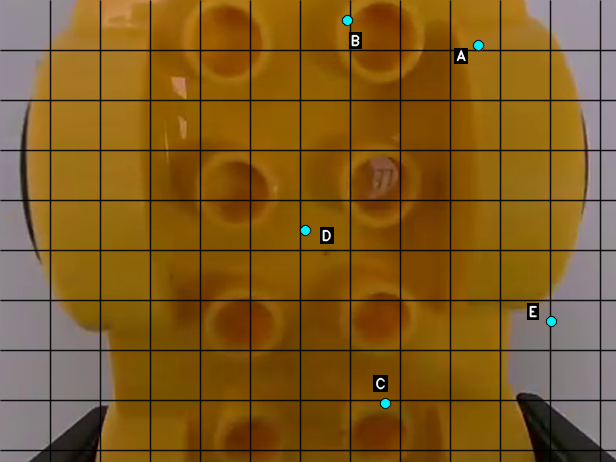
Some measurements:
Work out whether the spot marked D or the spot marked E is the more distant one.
The spot marked E.
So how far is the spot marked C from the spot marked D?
2.5 centimeters.
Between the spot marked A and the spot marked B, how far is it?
1.5 centimeters.
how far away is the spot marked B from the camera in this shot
6.4 centimeters.
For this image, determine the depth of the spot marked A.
6.5 centimeters.
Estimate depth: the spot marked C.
7.8 centimeters.
